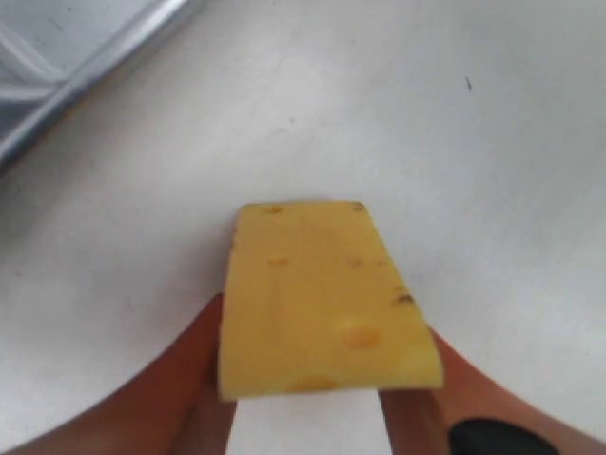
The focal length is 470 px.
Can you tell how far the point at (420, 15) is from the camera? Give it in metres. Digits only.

0.134

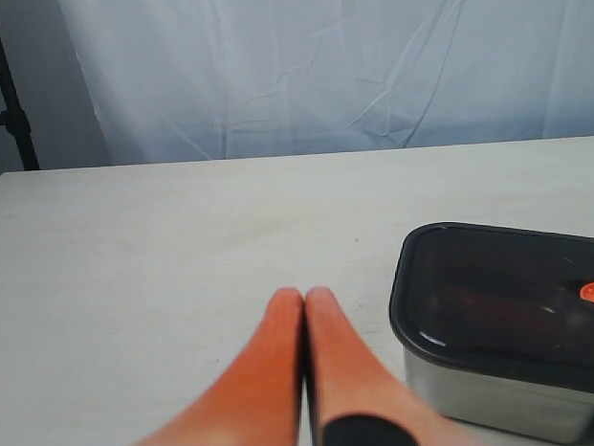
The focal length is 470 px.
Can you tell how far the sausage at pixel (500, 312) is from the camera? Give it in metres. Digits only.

0.289

